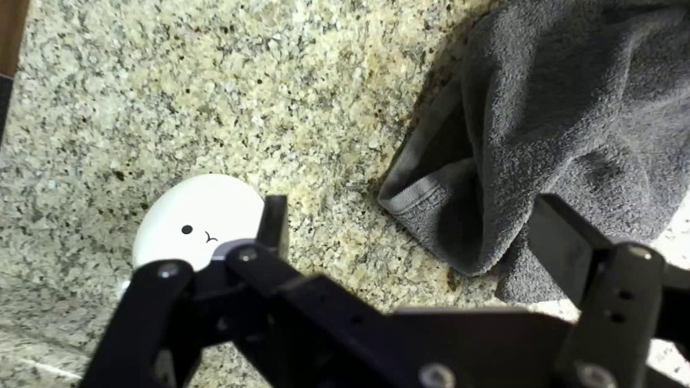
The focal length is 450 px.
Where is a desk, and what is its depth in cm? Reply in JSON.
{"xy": [240, 82], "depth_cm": 45.7}
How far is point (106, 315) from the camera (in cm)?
50.1
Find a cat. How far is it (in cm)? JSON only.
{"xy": [203, 208], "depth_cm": 38.1}
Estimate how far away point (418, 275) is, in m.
0.498
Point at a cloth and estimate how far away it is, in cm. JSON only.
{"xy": [583, 107], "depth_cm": 37.2}
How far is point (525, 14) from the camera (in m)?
0.413
